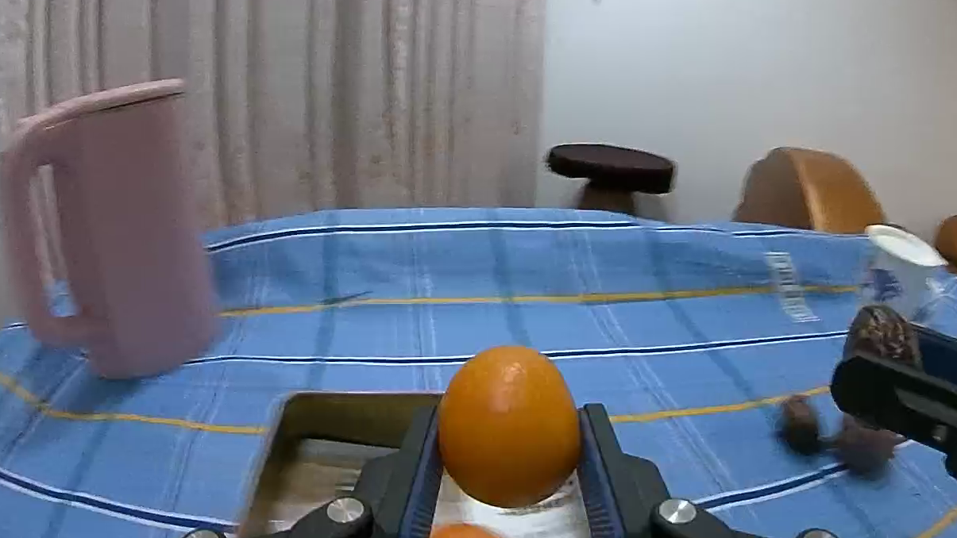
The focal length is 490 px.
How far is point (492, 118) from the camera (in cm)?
215.9
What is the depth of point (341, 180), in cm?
140.2
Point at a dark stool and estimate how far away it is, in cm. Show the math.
Position in the image: (617, 173)
Edge pixels: (551, 171), (672, 186)
Span in the image = √((672 − 551)² + (186 − 171)²) = 122 px
Real span ≈ 55.9 cm
Depth = focal length × real span ÷ span in the image = 490 × 55.9 ÷ 122 = 224.5 cm
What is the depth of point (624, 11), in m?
2.264
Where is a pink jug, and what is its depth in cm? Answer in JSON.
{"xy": [136, 263], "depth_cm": 27.8}
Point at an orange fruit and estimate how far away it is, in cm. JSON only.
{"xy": [507, 409], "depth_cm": 10.4}
